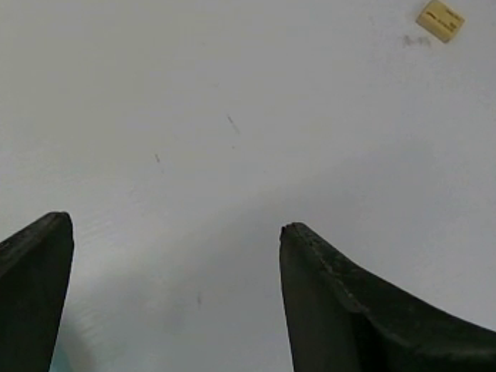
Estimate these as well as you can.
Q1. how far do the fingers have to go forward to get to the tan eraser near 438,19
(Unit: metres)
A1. It's 0.308 metres.

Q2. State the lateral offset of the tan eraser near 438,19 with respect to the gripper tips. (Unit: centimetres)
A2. Best guess: 20.5 centimetres to the right.

